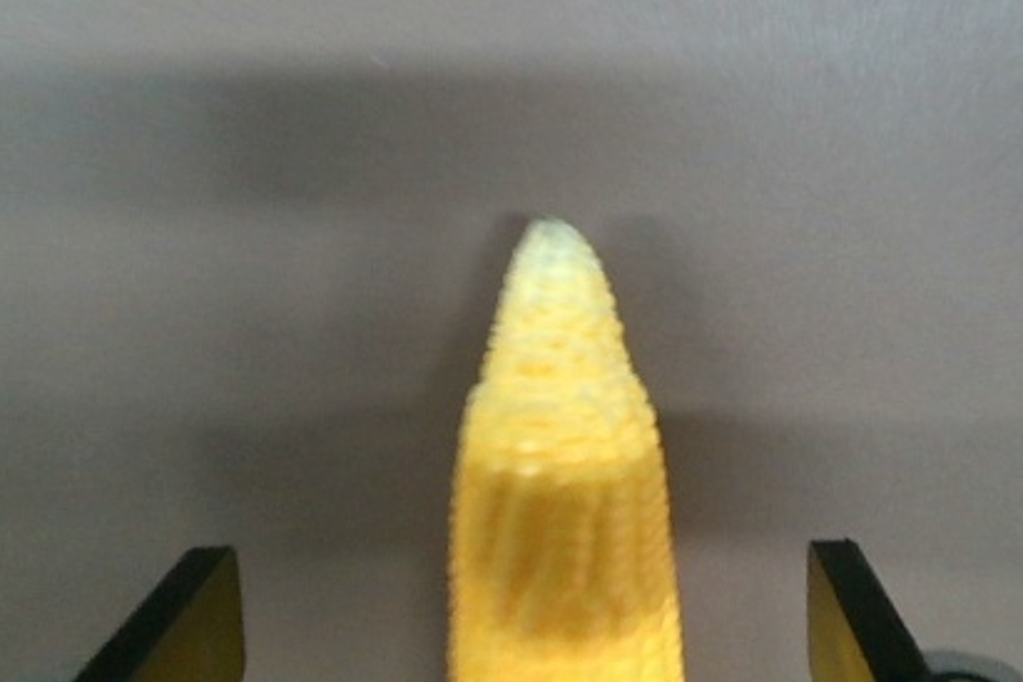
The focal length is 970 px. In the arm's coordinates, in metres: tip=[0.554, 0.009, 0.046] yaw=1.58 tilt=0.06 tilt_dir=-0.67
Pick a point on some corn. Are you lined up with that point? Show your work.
Corn: at (566, 663)
Spot straight below the gripper: (527, 558)
Error right in the picture ≈ 0.007 m
Error up in the picture ≈ -0.018 m
Picture right, in the arm's axes = (cos(yaw), sin(yaw)) = (cos(1.58), sin(1.58)) = (-0.009, 1.000)
Picture up, in the arm's axes = (-sin(yaw), cos(yaw)) = (-1.000, -0.009)
Move = error right * picture right + error up * picture up = 0.007 * (-0.009, 1.000) + (-0.018) * (-1.000, -0.009) = (0.018, 0.007) m
New position = tip + move = (0.554, 0.009) + (0.018, 0.007) = (0.572, 0.016) m
Length of the move = sqrt(0.018^2 + 0.007^2) = 0.019 m
Lined up (within 0.02 m)? 0.019 < 0.02, so yes
